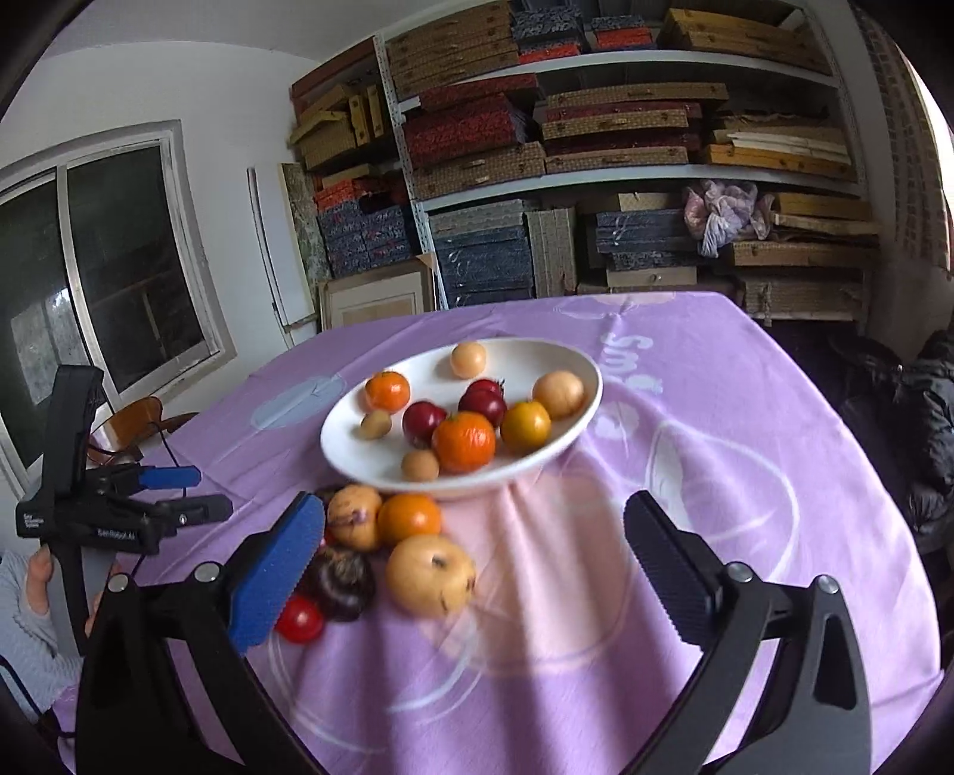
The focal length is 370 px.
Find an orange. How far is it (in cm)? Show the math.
Pixel: (465, 440)
Opposite edges: (436, 455), (494, 429)
Size in pixels = √((494 - 436)² + (455 - 429)²) = 64 px
True size ≈ 4.6 cm
Distance from the camera = focal length · true size / size in pixels = 370 · 4.6 / 64 = 26.6 cm
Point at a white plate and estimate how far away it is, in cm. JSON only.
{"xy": [518, 362], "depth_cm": 40.9}
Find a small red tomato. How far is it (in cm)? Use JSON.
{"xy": [299, 622], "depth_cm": 16.1}
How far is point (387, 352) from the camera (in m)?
0.603
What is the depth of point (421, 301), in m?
1.473
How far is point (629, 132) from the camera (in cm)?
98.5
